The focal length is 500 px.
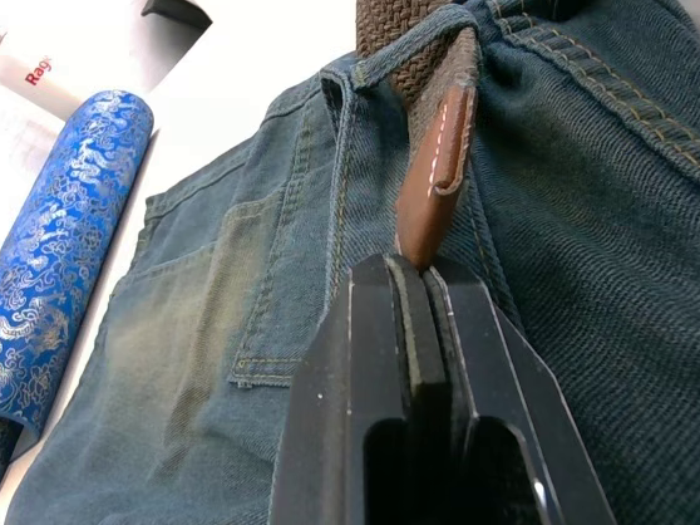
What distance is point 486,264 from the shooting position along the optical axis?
108mm

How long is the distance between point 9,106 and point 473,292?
759 mm

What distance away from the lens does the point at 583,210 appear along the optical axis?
0.107 metres

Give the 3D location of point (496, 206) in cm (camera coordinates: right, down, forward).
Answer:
(3.7, -1.4, 12.2)

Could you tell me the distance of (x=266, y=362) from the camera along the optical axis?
7.36 inches

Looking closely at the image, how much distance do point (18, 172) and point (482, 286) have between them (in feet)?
2.305

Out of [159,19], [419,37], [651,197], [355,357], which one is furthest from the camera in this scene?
[159,19]

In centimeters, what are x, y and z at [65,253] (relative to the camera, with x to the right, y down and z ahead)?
(-24.7, -0.8, 43.5)

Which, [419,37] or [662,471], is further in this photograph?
[419,37]

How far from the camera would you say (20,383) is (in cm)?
36.6

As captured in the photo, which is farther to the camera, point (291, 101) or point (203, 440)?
point (291, 101)

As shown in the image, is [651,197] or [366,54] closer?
[651,197]

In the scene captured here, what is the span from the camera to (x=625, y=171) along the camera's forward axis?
0.331ft

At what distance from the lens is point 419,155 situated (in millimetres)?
94

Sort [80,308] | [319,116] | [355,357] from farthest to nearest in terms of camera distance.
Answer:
1. [80,308]
2. [319,116]
3. [355,357]

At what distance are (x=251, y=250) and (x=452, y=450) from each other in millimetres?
192

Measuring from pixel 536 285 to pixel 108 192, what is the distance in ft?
1.597

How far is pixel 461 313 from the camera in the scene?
0.069 m

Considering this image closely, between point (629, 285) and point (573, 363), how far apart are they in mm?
18

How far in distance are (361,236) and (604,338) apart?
6.4 centimetres

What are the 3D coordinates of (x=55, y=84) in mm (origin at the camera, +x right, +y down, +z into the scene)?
(-366, -221, 621)

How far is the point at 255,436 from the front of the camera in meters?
0.170

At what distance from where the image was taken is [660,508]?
0.069m
